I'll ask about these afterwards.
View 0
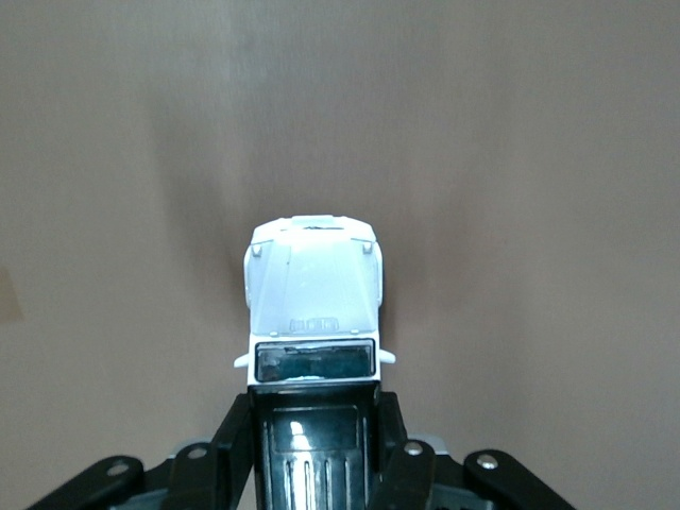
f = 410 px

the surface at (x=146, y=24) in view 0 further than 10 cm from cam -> Yes.
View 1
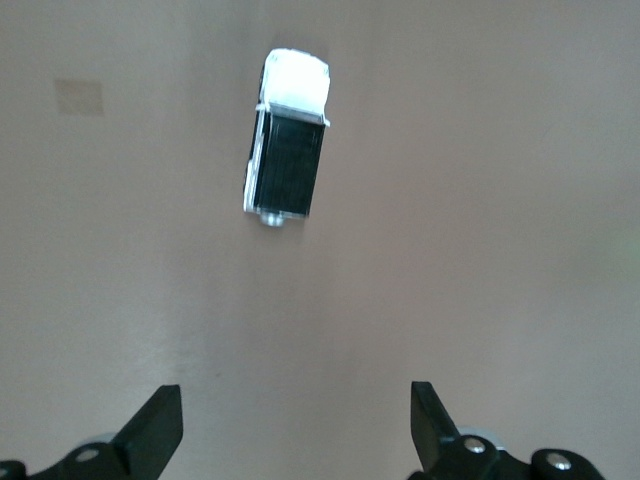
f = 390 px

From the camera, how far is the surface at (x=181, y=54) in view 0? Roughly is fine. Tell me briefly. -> 16 cm.
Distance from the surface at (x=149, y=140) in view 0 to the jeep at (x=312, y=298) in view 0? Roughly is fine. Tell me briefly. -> I get 9 cm.
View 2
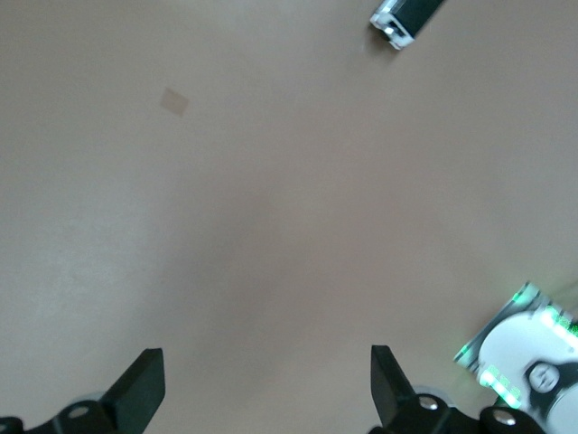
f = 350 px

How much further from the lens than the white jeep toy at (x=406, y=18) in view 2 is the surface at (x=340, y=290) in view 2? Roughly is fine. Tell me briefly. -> Around 16 cm deeper.
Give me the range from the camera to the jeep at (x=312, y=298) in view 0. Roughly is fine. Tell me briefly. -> I'd estimate 14 cm.
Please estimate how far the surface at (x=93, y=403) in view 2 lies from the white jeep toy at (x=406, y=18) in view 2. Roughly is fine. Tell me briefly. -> ~47 cm
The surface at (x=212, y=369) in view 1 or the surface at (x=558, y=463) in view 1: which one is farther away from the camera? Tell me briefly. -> The surface at (x=212, y=369) in view 1 is farther.
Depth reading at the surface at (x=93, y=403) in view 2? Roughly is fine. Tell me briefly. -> It's roughly 11 cm from the lens.
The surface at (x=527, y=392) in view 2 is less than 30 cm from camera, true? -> No.
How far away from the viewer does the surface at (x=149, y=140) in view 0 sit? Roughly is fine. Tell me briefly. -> Maybe 16 cm.
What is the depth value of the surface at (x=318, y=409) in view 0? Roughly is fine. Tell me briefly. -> Looks like 14 cm.
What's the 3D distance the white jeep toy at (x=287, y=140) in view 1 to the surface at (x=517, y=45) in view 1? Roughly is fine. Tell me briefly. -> Roughly 25 cm in a straight line.
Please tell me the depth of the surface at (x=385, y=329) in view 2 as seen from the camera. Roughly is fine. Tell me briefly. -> 61 cm, roughly.
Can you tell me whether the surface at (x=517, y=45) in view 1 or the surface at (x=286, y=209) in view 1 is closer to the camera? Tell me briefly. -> the surface at (x=286, y=209) in view 1
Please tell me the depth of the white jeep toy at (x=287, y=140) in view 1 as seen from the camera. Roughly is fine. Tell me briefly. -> It's 29 cm away.
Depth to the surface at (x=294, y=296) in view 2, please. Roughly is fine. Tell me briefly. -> Maybe 56 cm.
